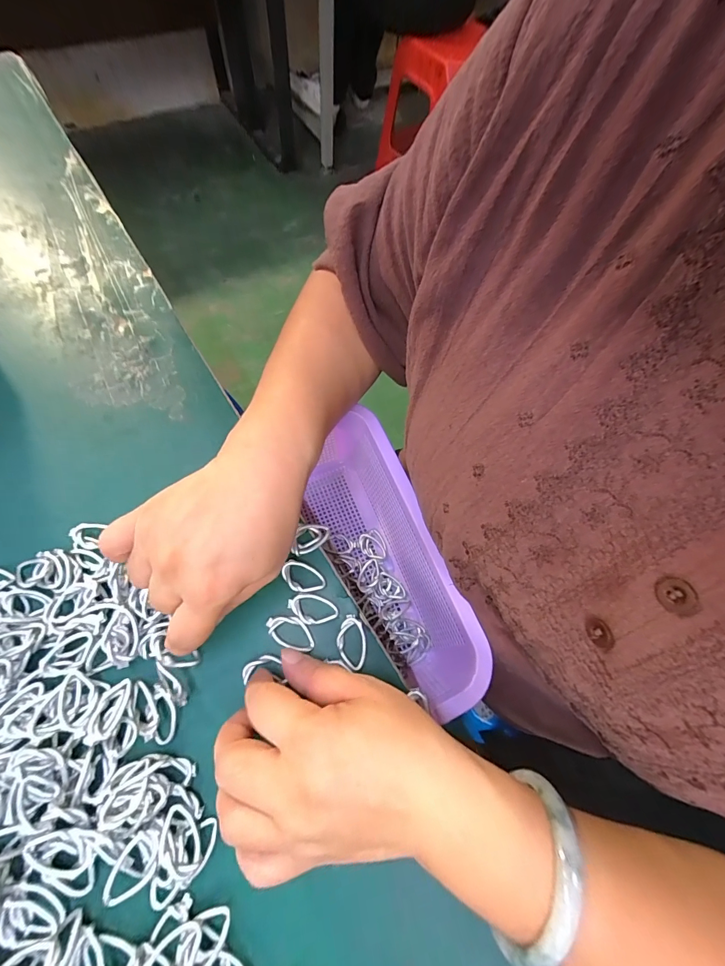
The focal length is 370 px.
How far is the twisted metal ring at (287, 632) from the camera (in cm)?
24.4
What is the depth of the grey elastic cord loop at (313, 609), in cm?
25.0
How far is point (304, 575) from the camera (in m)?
0.256
